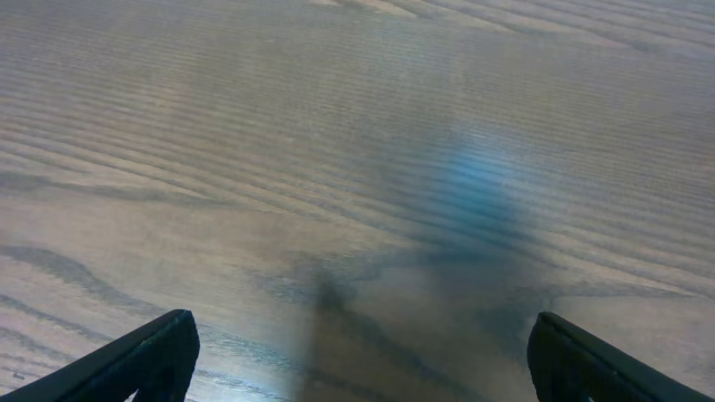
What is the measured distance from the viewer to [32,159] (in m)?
0.23

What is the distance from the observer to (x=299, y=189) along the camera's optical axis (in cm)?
21.4

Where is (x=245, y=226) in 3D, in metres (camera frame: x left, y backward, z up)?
(0.065, -0.204, -0.014)

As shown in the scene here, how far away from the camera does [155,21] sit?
0.28 metres

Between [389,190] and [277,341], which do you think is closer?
[277,341]

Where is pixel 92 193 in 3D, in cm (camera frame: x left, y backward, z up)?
(15.9, -21.4, 0.5)

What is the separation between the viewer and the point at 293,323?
18.1 cm

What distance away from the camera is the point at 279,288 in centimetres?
18.9

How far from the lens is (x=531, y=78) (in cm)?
25.0

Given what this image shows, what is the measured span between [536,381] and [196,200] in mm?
190

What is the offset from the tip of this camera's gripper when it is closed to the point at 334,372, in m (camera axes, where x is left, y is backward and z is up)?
(0.011, -0.077, -0.047)

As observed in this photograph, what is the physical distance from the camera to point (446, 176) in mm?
217

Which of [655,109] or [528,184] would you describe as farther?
[655,109]

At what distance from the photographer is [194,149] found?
226mm

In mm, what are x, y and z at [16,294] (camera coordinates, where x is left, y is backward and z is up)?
(180, -188, -49)

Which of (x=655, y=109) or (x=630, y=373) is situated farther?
(x=655, y=109)

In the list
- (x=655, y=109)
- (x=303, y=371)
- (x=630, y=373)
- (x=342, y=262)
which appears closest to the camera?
(x=630, y=373)

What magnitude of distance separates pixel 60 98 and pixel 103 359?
0.849 feet

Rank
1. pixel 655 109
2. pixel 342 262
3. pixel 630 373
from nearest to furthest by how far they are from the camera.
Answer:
pixel 630 373 < pixel 342 262 < pixel 655 109

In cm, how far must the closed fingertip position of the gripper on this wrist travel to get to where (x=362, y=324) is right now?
9.0

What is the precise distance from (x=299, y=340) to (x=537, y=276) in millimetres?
127

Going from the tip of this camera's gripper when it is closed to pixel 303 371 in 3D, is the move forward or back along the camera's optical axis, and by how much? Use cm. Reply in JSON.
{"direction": "forward", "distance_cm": 7.7}

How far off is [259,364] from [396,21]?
0.25 meters

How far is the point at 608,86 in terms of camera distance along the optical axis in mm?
247

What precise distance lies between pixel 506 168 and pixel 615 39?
15.0 cm

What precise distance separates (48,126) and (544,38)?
0.35m

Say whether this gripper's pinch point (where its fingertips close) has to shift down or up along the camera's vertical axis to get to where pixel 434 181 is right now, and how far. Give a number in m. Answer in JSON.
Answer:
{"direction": "up", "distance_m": 0.046}
